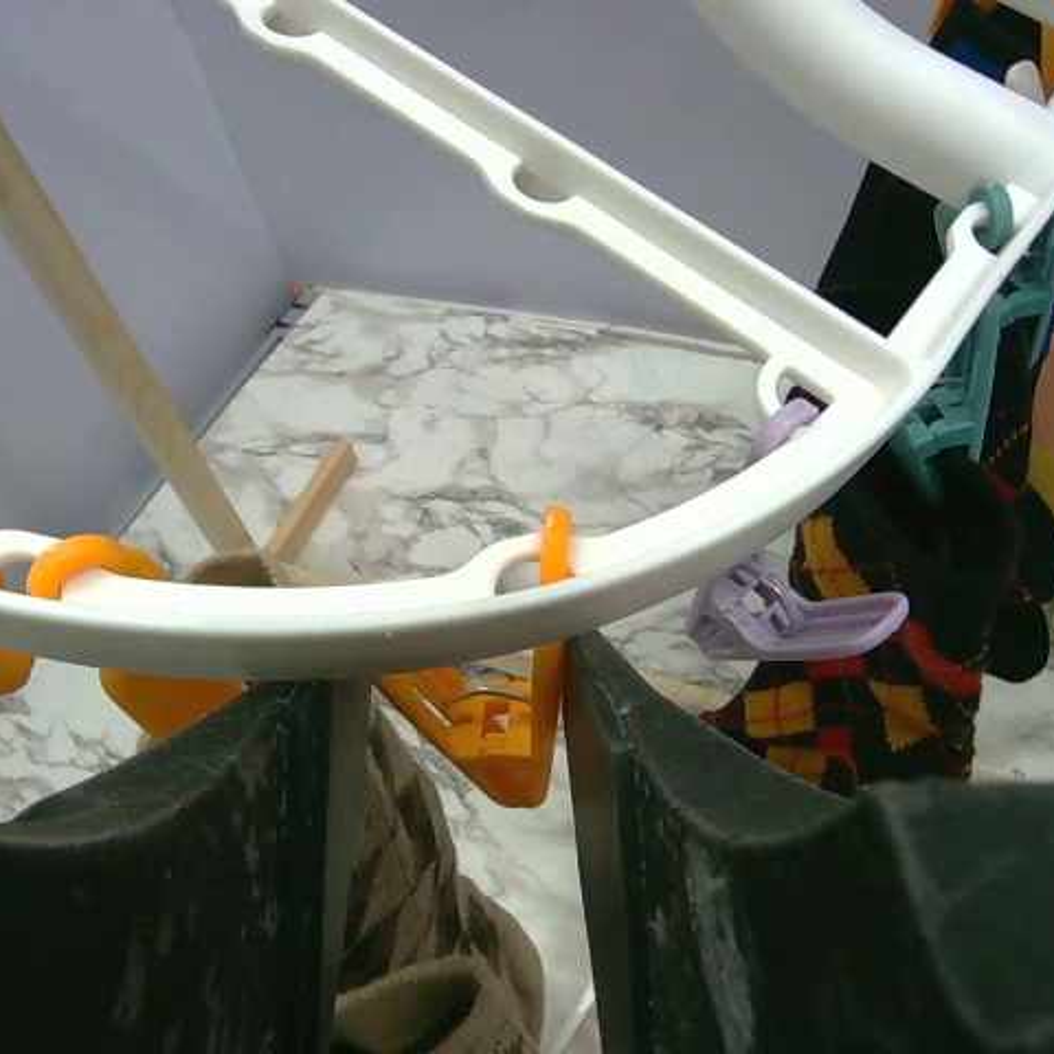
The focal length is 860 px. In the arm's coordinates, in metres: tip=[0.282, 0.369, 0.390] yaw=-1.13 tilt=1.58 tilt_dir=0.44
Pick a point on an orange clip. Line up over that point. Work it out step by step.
Orange clip: at (495, 736)
Going straight down, the gripper lands at: (613, 1045)
Offset right in the image ≈ 0.004 m
Offset up in the image ≈ -0.013 m, after correcting for the viewing angle (in raw pixels, the point is above the landing spot)
Image right, in the arm's axes = (cos(yaw), sin(yaw)) = (cos(-1.13), sin(-1.13)) = (0.427, -0.904)
Image up, in the arm's axes = (-sin(yaw), cos(yaw)) = (0.904, 0.427)
Move = offset right * image right + offset up * image up = 0.004 * (0.427, -0.904) + (-0.013) * (0.904, 0.427) = (-0.010, -0.009) m
Target = tip + move = (0.282, 0.369) + (-0.010, -0.009) = (0.272, 0.360) m
Distance to move = sqrt((-0.010)^2 + (-0.009)^2) = 0.013 m
Already lined up (within 0.02 m)? 0.013 < 0.02, so yes
